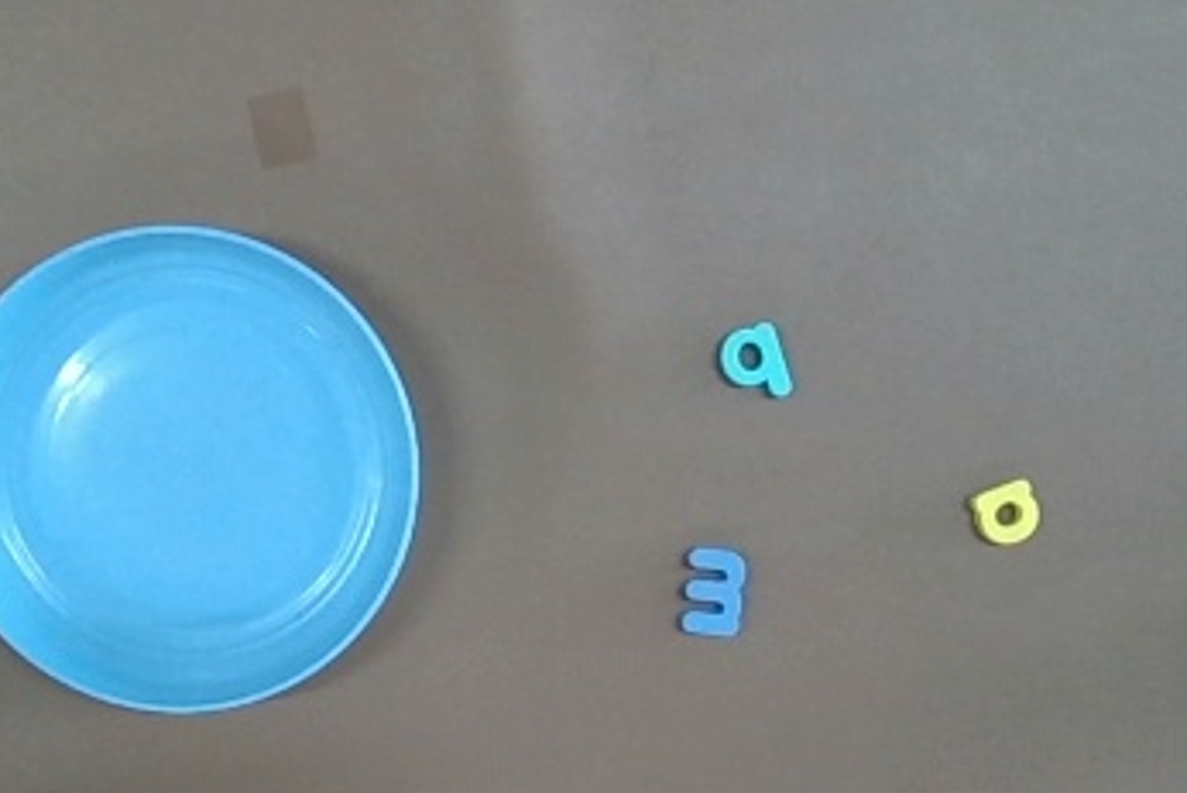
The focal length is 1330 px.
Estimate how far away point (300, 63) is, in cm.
54.6
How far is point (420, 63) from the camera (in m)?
0.546
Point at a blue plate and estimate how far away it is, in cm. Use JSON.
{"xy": [173, 423], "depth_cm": 55.6}
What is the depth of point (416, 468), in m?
0.536
